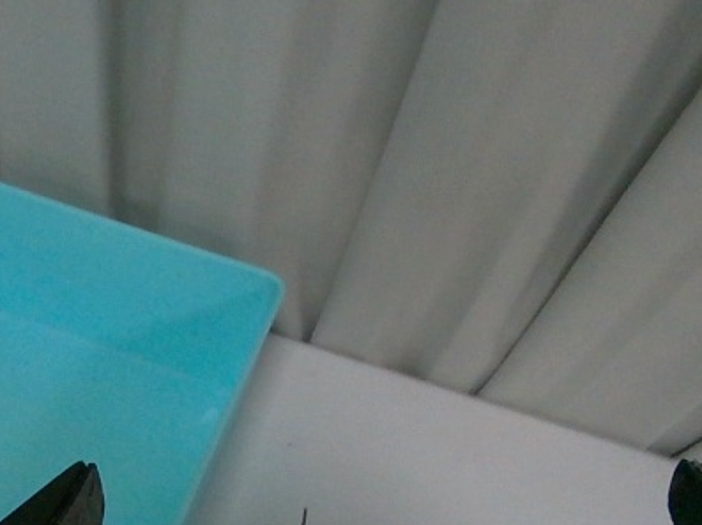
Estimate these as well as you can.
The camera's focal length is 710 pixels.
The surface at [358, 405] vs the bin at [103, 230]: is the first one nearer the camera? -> Nope
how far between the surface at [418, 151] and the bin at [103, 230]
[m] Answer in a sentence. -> The distance separating the surface at [418, 151] and the bin at [103, 230] is roughly 0.181 metres.
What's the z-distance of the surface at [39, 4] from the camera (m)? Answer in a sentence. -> The picture puts the surface at [39, 4] at a depth of 0.357 metres.
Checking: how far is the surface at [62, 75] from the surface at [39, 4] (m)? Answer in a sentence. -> In the real scene, the surface at [62, 75] and the surface at [39, 4] are separated by 0.037 metres, point to point.
